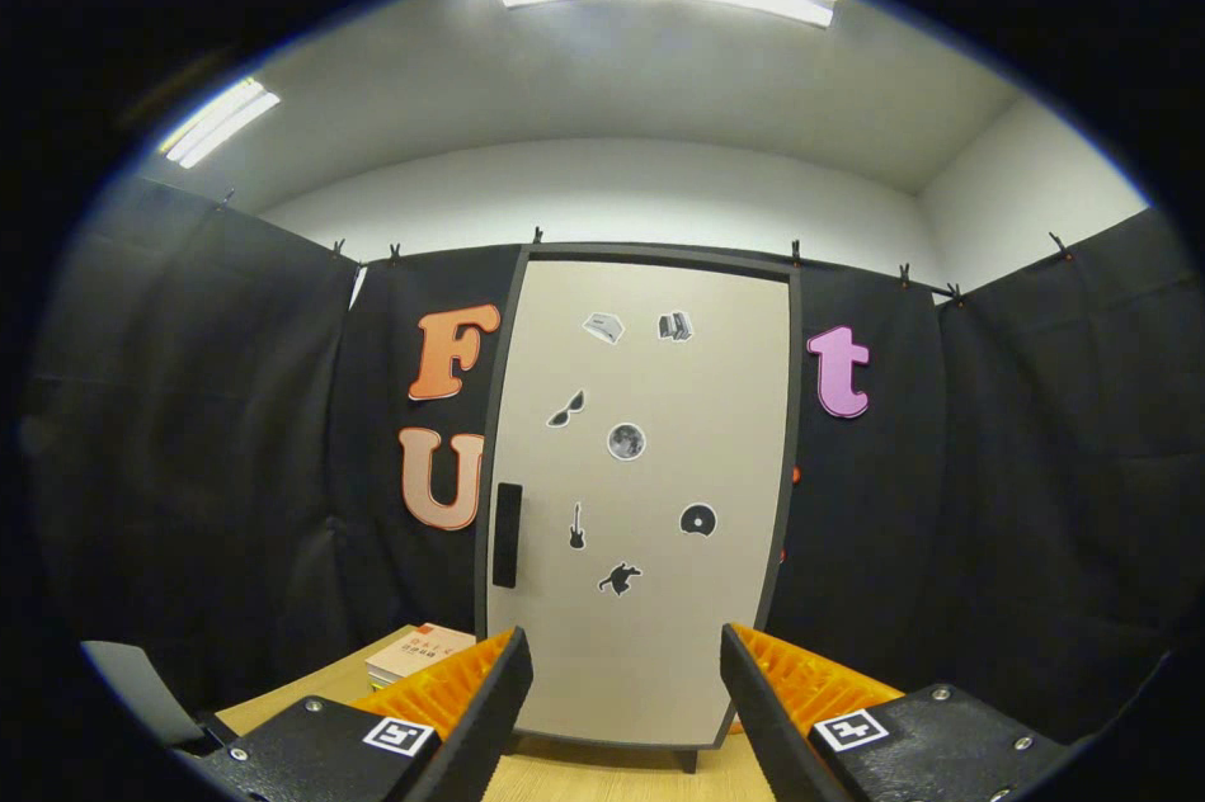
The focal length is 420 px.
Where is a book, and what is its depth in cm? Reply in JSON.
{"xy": [417, 654], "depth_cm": 66.3}
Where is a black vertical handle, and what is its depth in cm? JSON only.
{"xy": [505, 533], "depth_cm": 39.2}
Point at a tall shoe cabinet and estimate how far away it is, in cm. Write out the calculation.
Location: (643, 496)
Opposite edges: (477, 480), (786, 519)
Size in the image = sqrt((786 - 477)**2 + (519 - 480)**2) = 311 px
Real size ~ 30.6 cm
Depth = focal length * real size / size in the image = 420 * 30.6 / 311 = 41.3 cm
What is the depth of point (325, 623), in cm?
89.9
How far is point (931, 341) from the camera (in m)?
0.901
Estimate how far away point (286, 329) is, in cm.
84.3
